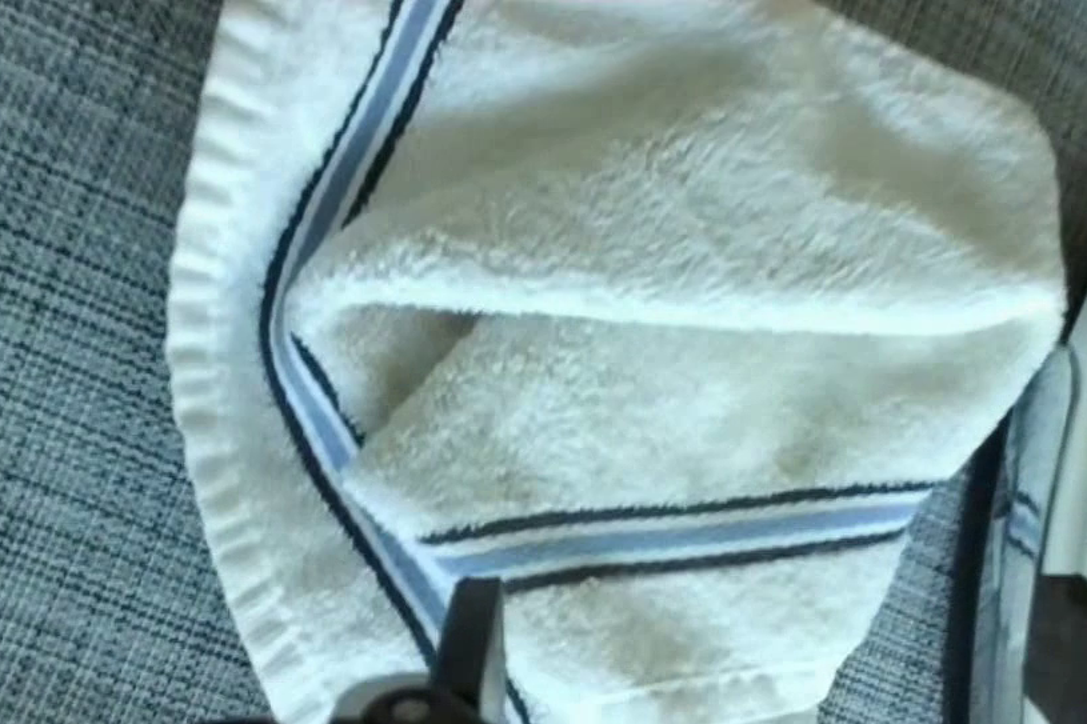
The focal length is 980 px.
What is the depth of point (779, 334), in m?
0.244
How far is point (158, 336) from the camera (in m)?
0.223
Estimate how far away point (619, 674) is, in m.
0.222
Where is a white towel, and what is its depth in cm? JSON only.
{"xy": [618, 284], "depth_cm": 22.4}
